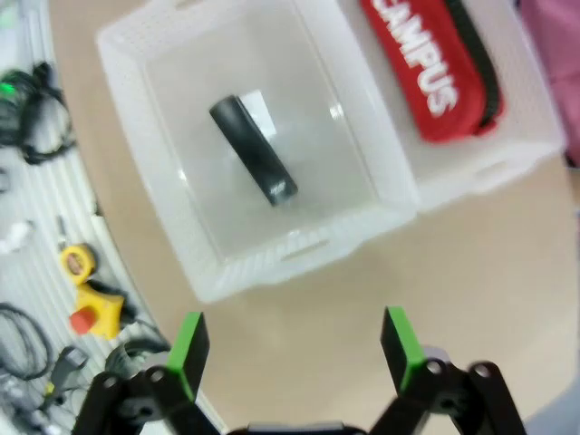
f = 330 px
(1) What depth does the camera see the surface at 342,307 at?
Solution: roughly 373 mm
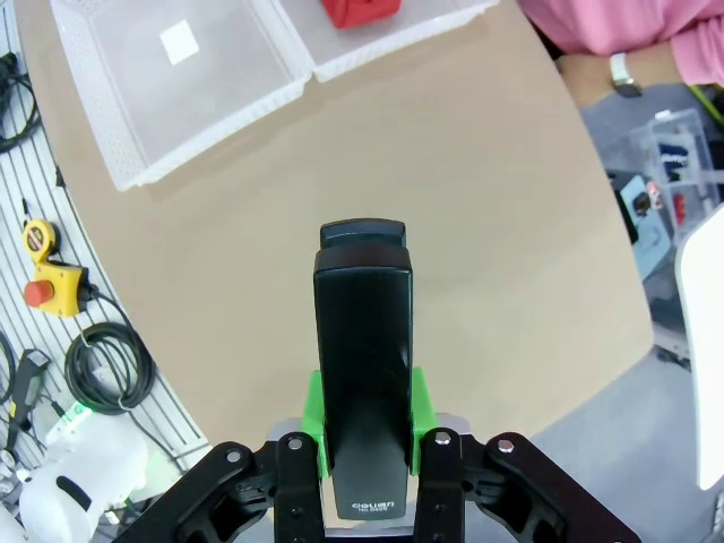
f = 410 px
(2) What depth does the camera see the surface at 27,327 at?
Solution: roughly 550 mm
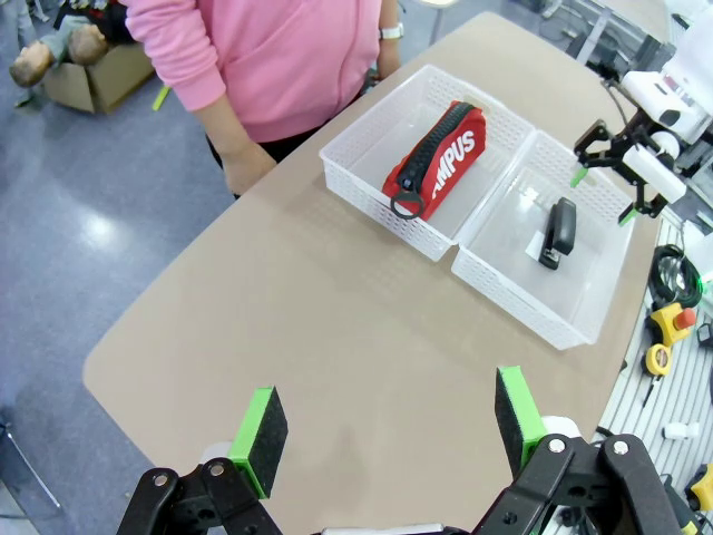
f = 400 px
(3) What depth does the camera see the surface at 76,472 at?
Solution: roughly 1087 mm
